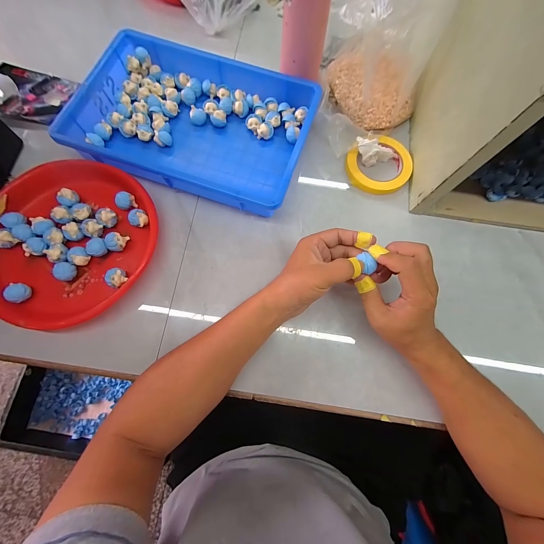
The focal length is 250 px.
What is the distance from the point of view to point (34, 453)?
0.914 metres

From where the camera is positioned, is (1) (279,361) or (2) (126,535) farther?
(1) (279,361)

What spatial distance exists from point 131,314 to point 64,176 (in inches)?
9.28

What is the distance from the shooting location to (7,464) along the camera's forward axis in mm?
900

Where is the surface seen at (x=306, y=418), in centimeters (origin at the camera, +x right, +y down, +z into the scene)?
(8.8, 37.9, 65.4)

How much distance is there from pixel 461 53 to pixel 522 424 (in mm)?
480

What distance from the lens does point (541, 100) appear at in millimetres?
226

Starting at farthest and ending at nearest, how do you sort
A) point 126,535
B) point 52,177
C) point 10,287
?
point 52,177, point 10,287, point 126,535

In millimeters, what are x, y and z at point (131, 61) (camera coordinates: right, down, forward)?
(-244, -366, 441)

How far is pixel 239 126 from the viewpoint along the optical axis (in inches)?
18.38

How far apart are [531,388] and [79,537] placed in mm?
546

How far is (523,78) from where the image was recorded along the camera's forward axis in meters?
0.245

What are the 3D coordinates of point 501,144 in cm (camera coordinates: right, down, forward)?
(24.7, -13.8, 27.3)

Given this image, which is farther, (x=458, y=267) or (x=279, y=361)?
(x=458, y=267)

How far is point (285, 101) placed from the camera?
451 mm

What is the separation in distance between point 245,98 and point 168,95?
137 millimetres

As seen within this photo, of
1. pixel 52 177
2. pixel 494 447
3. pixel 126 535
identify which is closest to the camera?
pixel 126 535

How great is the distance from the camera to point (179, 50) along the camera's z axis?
1.426 ft

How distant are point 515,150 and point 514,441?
447 millimetres

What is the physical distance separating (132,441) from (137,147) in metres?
0.436

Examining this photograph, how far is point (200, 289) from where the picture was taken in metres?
0.389

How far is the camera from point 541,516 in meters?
0.269

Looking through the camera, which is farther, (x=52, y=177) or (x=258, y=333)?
(x=52, y=177)
